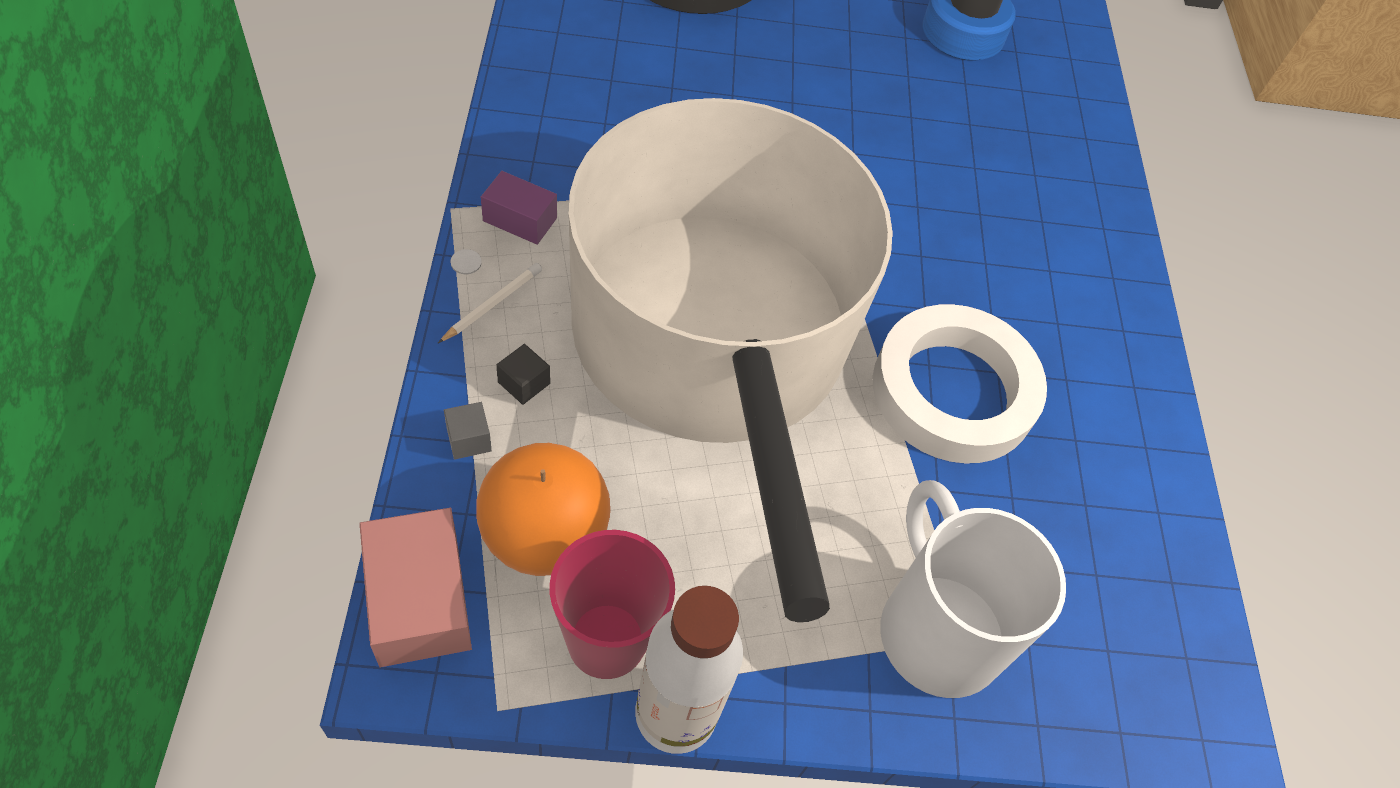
The straight-line distance between the block @ column 414, row 587 and the mug @ column 978, row 587 is thirty-three centimetres.
The depth of the bottle @ column 689, row 670 is fifty-one centimetres.
Of the surface at column 759, row 168 and the block @ column 414, row 587, the one farther from the camera is the surface at column 759, row 168.
